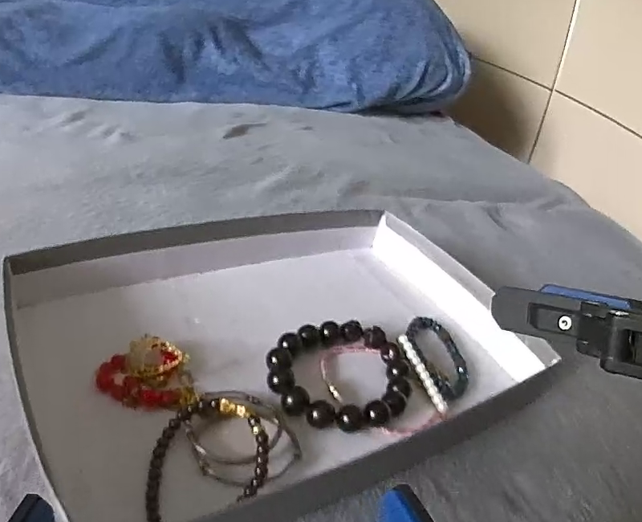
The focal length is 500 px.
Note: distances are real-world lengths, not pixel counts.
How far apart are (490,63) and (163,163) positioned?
1580mm

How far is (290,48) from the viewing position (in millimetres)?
990

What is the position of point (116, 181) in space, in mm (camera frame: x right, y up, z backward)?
(-193, 84, -451)

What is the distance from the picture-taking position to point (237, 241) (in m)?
0.337

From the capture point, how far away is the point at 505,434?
26.8 centimetres

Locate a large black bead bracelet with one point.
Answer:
[336, 373]

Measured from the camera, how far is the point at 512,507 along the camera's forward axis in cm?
22.1

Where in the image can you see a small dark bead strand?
(156, 465)

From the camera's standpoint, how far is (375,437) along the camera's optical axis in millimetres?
238

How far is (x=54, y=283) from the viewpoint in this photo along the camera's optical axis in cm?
26.5

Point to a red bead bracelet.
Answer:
(132, 381)

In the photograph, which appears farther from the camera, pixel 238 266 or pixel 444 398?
pixel 238 266

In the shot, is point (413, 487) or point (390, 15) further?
point (390, 15)

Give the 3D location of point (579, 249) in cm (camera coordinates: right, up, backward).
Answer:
(35.4, 3.3, -61.3)

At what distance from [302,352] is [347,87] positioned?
83.0 centimetres

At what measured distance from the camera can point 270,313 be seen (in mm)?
308

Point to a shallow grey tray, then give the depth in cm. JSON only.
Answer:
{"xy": [59, 353], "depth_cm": 23.3}

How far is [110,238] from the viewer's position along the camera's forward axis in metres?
0.279

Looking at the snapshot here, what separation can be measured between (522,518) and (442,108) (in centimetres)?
105.1

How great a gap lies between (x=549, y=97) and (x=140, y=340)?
1.642 m

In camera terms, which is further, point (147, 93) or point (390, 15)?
point (390, 15)
